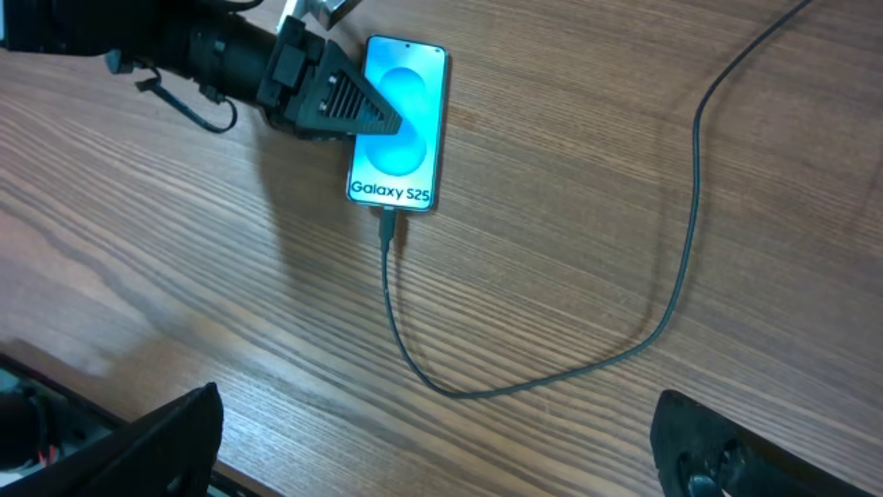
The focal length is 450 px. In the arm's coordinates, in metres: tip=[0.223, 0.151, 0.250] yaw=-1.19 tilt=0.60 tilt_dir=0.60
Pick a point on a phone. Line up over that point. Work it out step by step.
Phone: pixel (393, 167)
Spot straight below the gripper: (486, 344)
Error right in the picture: about -0.074 m
Error up in the picture: about 0.142 m
Picture right, in the arm's axes = (cos(yaw), sin(yaw)) = (cos(-1.19), sin(-1.19)) = (0.372, -0.928)
Picture up, in the arm's axes = (-sin(yaw), cos(yaw)) = (0.928, 0.372)
Move = error right * picture right + error up * picture up = -0.074 * (0.372, -0.928) + 0.142 * (0.928, 0.372) = (0.104, 0.121) m
New position = tip + move = (0.223, 0.151) + (0.104, 0.121) = (0.327, 0.272) m
Length of the move = sqrt(0.104^2 + 0.121^2) = 0.160 m
Lined up already (within 0.02 m)? 0.160 >= 0.02, so no
